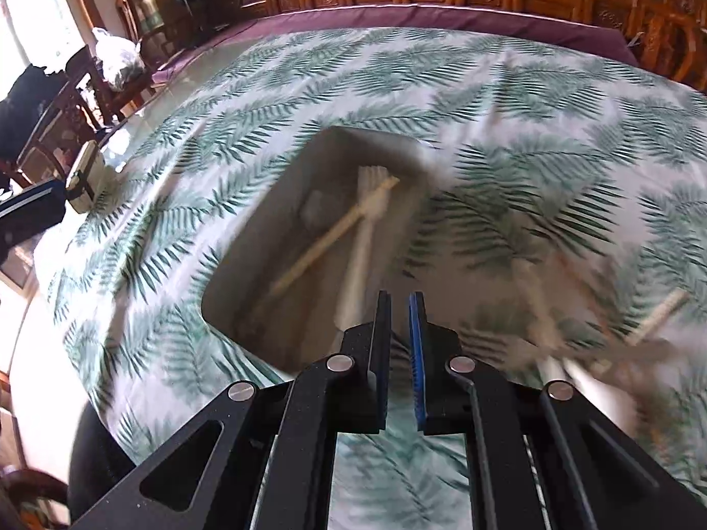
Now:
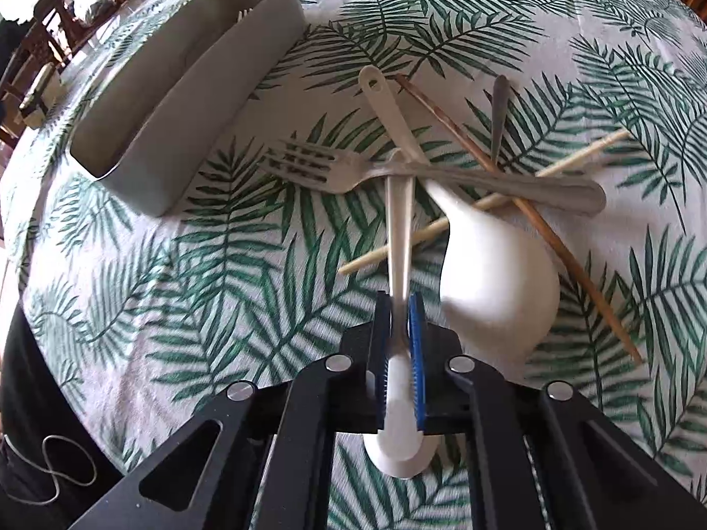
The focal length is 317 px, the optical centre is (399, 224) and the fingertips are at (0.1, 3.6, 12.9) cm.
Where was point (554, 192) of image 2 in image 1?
[640, 352]
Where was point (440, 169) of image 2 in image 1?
[579, 348]
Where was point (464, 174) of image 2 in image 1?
[589, 352]
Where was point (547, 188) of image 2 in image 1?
[636, 351]
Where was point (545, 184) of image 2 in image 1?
[635, 349]
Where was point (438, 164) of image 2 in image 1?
[573, 341]
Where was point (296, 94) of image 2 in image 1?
[452, 277]
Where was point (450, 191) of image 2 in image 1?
[579, 364]
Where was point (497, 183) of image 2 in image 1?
[606, 353]
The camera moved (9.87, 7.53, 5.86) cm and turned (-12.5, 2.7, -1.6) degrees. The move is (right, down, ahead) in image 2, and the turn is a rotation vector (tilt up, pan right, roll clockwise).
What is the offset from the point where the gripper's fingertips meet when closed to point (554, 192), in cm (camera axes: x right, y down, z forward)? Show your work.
In image 1: (640, 352)
Lens distortion: too large to triangulate
Estimated depth ≈ 14.0 cm
Right of the camera ≈ 7.5 cm
Down from the camera ≈ -1.6 cm
From the fingertips = (right, down, depth) - fingertips = (7.5, -1.6, 14.0) - (0.1, 3.6, 12.9) = (7.4, -5.2, 1.1) cm
Between the fingers? no
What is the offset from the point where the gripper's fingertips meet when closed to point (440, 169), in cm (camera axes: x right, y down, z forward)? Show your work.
In image 1: (579, 348)
Lens distortion: too large to triangulate
Estimated depth ≈ 15.1 cm
Right of the camera = (x - centre x) * depth / focal length = (440 - 399) * 15.1 / 317 = 2.0 cm
Down from the camera = (y - centre y) * depth / focal length = (169 - 224) * 15.1 / 317 = -2.6 cm
From the fingertips = (right, down, depth) - fingertips = (2.0, -2.6, 15.1) - (0.1, 3.6, 12.9) = (1.9, -6.2, 2.2) cm
Between the fingers? no
